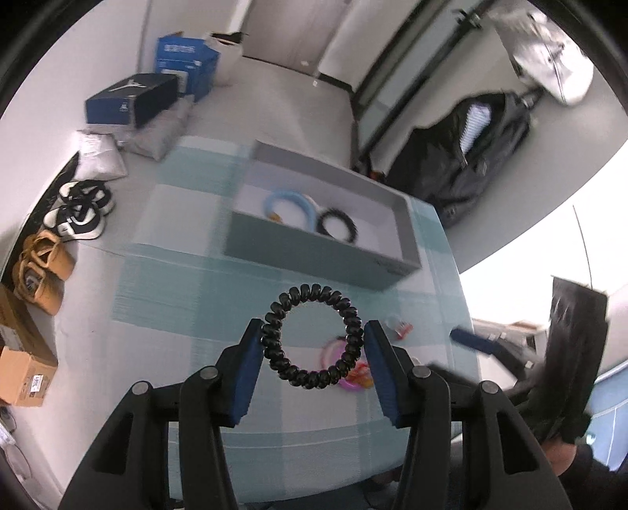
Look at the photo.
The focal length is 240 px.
What depth would a depth sensor at the camera report for the spot at pixel column 134, row 221? (Unit: cm)
57.4 centimeters.

i need the depth for the spot at pixel column 303, row 344
(Unit: cm)
20.3 centimeters.

How far away from the viewer does the spot at pixel column 132, row 118 sit? (Unit: cm)
50.3 centimeters.

What's the z-distance of the spot at pixel column 201, row 95 from the camera? (Unit: cm)
94.9 centimeters.

